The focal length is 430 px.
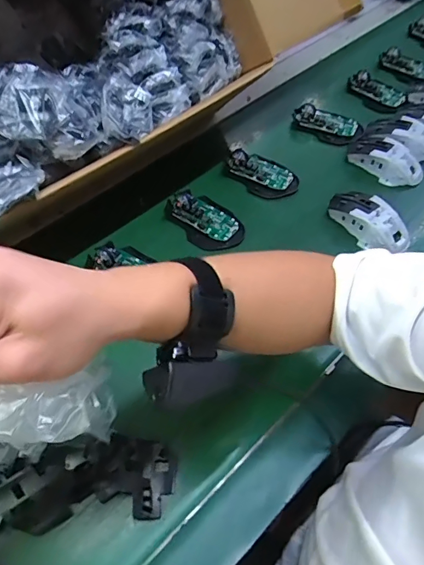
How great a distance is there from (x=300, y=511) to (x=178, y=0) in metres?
0.64

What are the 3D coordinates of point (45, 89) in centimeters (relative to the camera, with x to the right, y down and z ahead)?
(-17.2, -19.9, 43.6)

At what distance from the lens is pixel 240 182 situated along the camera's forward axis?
636 millimetres

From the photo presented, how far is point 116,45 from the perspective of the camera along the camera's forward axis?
506 millimetres

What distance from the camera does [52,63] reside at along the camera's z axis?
50.2 cm

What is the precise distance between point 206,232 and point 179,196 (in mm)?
65

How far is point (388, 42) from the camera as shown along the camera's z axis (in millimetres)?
899

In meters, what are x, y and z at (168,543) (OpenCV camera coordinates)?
(-0.038, 0.231, 0.382)

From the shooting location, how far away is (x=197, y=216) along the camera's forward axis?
583mm

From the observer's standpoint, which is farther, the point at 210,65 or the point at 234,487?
the point at 210,65

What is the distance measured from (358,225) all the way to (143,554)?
0.44 metres

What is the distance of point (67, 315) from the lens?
0.784ft

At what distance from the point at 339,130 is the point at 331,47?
240 millimetres

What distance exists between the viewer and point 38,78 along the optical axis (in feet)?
1.46

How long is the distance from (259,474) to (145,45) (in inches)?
19.95

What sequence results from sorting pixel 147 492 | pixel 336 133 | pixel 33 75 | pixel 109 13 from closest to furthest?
pixel 147 492 < pixel 33 75 < pixel 109 13 < pixel 336 133

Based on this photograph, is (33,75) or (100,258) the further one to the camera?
(100,258)

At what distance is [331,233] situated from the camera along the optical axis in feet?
1.93

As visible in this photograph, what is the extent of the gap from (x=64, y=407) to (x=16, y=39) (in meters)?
0.46

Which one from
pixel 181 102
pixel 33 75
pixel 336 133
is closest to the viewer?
pixel 33 75

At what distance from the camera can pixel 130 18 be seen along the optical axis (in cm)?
51.0

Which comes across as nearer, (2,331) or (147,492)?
(2,331)

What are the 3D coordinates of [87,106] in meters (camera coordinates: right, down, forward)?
(-0.140, -0.199, 0.481)
